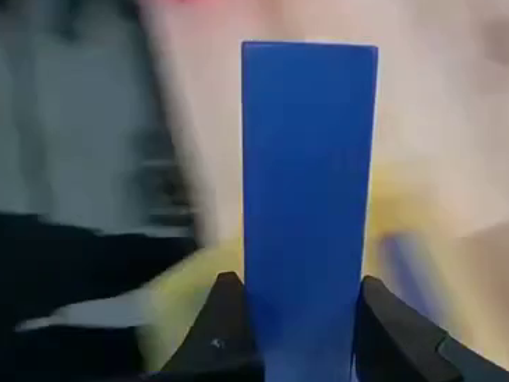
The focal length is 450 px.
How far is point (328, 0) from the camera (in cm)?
32.7
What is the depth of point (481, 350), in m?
0.253
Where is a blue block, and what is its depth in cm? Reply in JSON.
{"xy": [308, 81], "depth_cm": 7.9}
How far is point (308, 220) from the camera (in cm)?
8.7
